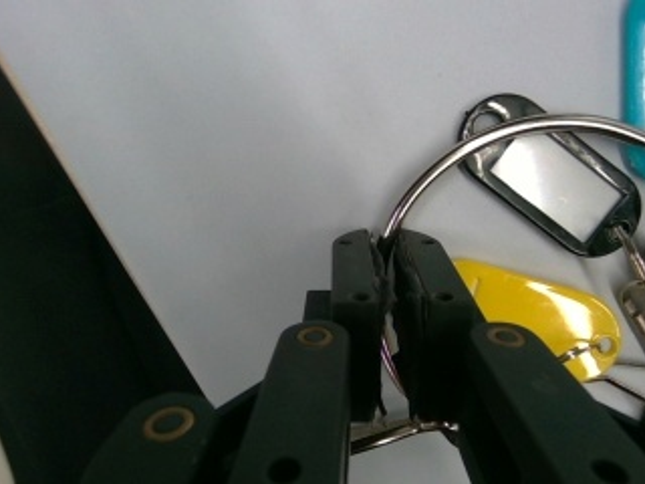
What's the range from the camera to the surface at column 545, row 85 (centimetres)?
It's 9.9 centimeters away.
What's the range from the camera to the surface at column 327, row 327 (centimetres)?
It's 7.2 centimeters away.
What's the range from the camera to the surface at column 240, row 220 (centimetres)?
It's 11.2 centimeters away.
